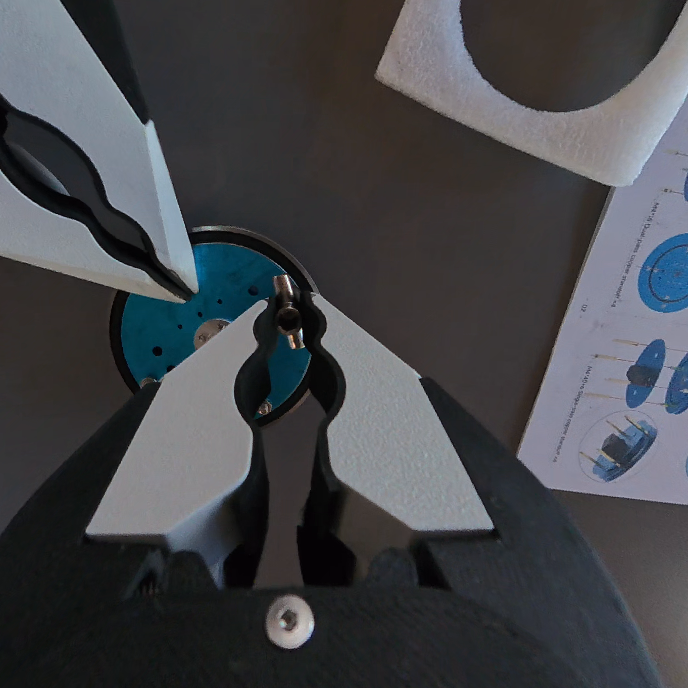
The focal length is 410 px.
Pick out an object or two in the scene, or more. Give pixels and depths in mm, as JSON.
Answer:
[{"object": "small metal cross-shaped socket wrench", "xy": [289, 318], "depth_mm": 136}, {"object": "disc", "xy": [157, 326], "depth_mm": 161}]

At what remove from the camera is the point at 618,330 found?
231 mm

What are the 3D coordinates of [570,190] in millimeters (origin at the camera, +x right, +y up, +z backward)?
(104, 73, -205)

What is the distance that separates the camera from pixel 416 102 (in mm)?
180

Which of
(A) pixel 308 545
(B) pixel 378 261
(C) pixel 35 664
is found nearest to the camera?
(C) pixel 35 664

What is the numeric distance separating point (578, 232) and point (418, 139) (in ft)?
0.30

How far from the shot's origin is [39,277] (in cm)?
17.0

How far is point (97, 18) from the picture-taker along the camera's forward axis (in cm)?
9.0

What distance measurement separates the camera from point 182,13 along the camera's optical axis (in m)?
0.15

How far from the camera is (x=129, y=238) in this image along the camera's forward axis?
17.3 cm

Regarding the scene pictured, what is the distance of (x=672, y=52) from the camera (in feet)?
0.57

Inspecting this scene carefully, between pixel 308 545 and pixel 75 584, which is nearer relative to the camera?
pixel 75 584

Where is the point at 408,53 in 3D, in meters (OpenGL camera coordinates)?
(0.024, 0.115, -0.164)

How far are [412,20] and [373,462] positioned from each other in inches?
6.73

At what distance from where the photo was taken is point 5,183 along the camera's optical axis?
0.10m

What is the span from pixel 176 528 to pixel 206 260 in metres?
0.12

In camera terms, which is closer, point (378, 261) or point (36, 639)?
point (36, 639)

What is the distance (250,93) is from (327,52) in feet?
0.12
